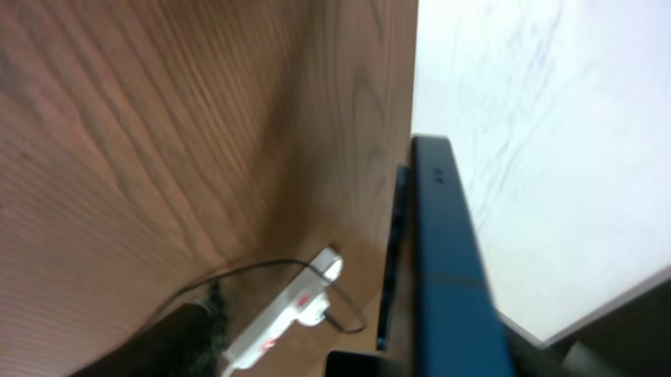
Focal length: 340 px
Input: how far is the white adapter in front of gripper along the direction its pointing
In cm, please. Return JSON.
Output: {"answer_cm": 28.2}
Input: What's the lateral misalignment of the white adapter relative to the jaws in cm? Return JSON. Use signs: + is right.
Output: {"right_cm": -5.1}
